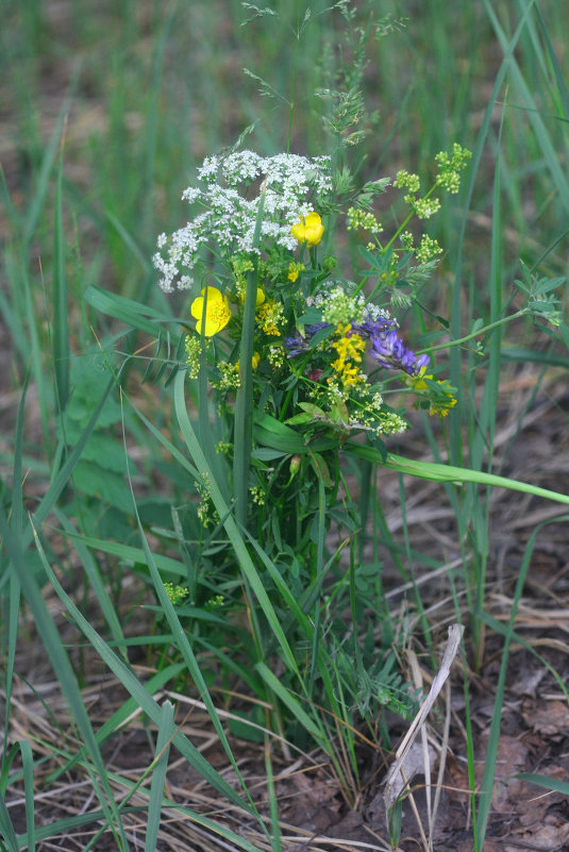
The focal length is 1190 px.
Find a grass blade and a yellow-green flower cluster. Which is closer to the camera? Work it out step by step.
Grass blade: at (60, 303), depth ≈ 75.6 cm
Yellow-green flower cluster: at (348, 355), depth ≈ 58.3 cm
Depths: 58.3 < 75.6
Closer: yellow-green flower cluster
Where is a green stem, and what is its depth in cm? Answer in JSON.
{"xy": [474, 333], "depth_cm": 58.9}
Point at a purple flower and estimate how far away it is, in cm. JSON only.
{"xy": [396, 353], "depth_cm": 58.9}
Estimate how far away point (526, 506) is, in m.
0.87
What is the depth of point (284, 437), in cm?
60.6
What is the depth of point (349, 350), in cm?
58.1
